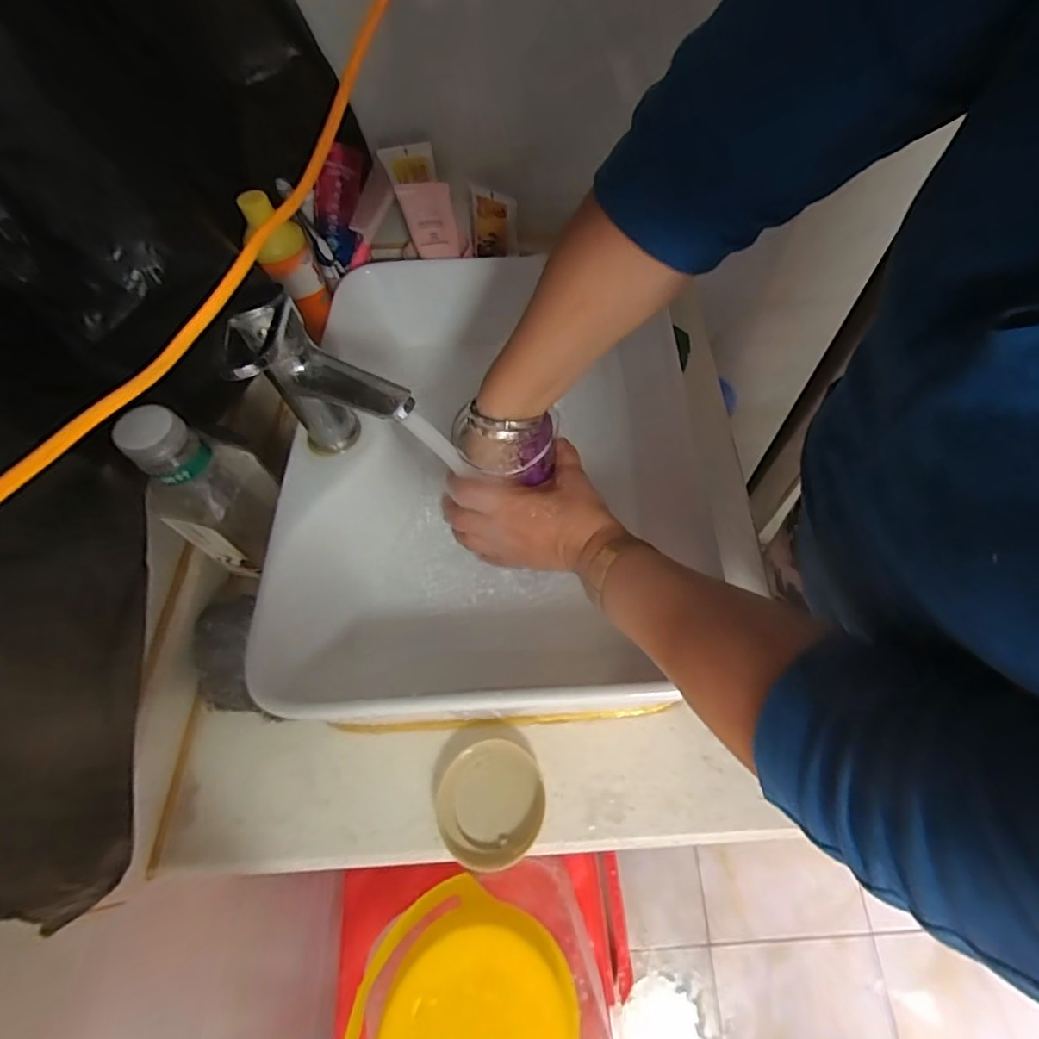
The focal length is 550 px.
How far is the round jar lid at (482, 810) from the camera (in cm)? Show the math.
Opposite edges: (489, 735), (489, 872)
True size ~ 11.1 cm
Size in pixels = 872 - 735 = 137 px
Depth = focal length * true size / size in pixels = 550 * 11.1 / 137 = 44.6 cm
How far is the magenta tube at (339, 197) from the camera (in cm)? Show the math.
Opposite edges: (348, 145), (337, 261)
True size ~ 13.2 cm
Size in pixels = sqrt((348 - 337)**2 + (261 - 145)**2) = 117 px
Depth = focal length * true size / size in pixels = 550 * 13.2 / 117 = 62.1 cm
